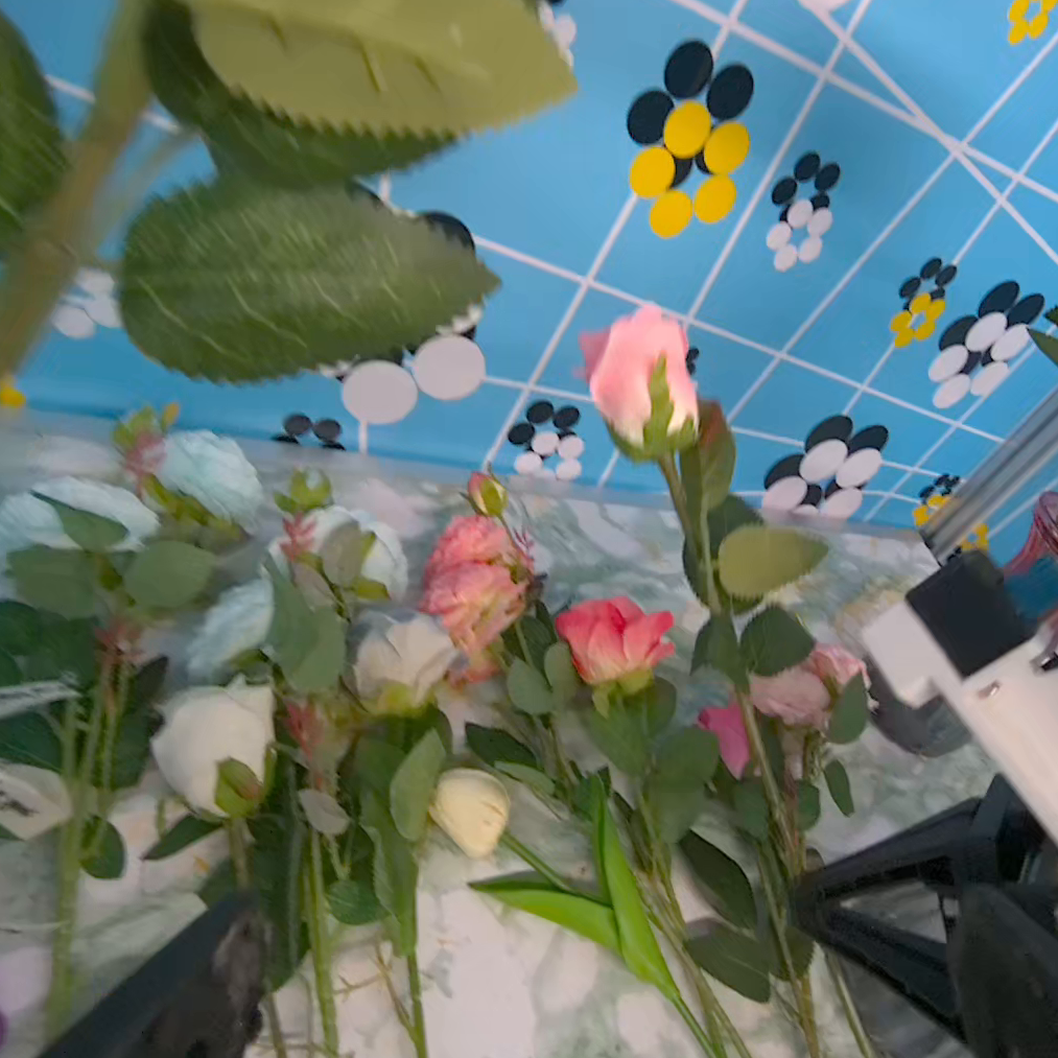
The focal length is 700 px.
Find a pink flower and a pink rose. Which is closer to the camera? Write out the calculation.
Pink flower: at (612, 638), depth ~ 47.5 cm
Pink rose: at (640, 347), depth ~ 30.2 cm
Compare the depths: 30.2 < 47.5
Answer: pink rose
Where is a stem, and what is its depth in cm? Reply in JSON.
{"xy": [14, 312], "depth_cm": 9.9}
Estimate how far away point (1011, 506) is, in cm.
86.1
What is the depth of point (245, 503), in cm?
42.2
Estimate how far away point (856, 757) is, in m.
0.578
